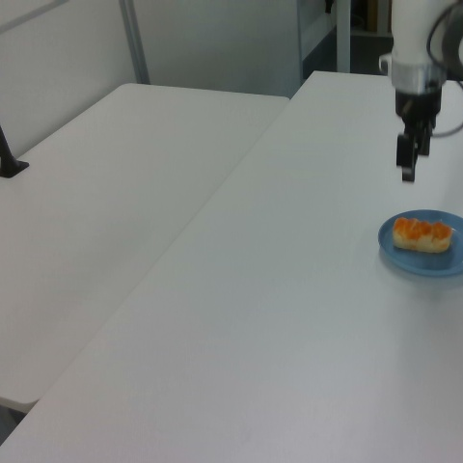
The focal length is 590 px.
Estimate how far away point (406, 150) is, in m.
0.973
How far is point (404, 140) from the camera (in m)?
0.966
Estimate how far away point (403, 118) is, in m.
0.979
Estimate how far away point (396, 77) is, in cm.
93.9
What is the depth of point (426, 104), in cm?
95.1
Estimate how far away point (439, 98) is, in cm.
96.3
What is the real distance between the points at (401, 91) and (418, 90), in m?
0.044
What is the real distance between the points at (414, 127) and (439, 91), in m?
0.070
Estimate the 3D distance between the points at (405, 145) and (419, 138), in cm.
4.7
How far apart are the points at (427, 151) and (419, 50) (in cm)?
24.3
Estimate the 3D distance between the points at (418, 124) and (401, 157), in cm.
6.2
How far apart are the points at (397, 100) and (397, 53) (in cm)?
8.5
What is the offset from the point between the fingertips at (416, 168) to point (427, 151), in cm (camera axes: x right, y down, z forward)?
2.6, -3.2, 1.9
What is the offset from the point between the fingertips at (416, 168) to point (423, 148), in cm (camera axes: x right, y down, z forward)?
1.8, -3.9, 1.8
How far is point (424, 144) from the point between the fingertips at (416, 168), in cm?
5.1
